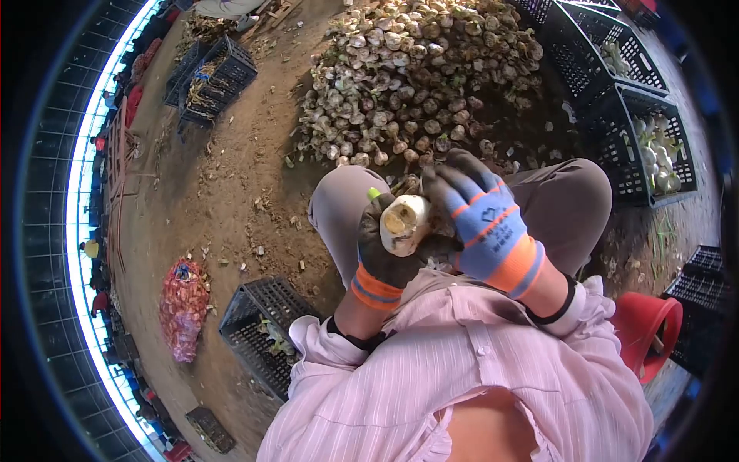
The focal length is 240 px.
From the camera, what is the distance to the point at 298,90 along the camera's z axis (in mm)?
842

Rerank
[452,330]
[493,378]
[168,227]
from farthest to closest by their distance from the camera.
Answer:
[168,227], [452,330], [493,378]

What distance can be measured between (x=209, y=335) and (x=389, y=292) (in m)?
1.39

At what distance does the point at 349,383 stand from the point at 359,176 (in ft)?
0.89

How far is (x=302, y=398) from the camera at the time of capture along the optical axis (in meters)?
0.20

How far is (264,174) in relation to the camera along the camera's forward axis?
2.864ft

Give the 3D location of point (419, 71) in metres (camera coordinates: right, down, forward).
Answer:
(0.125, -0.502, 0.623)

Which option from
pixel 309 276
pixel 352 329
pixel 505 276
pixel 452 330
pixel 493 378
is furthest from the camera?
pixel 309 276

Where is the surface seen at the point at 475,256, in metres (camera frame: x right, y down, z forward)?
(0.084, 0.024, 0.195)

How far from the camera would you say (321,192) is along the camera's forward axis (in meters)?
0.35

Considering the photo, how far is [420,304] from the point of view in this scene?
13.53 inches

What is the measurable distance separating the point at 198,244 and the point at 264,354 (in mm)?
760

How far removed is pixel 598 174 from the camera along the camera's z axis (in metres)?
0.22

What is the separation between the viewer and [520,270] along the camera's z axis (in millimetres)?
184

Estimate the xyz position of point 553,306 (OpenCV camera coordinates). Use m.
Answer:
(0.186, 0.083, 0.193)

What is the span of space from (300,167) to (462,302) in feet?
2.46

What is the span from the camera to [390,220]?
0.22 meters

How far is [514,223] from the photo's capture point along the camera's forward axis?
0.629ft

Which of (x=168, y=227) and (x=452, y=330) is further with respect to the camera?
(x=168, y=227)

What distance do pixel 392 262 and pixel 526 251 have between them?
14.5cm

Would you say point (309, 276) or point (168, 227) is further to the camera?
point (168, 227)

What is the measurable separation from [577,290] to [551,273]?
62 mm
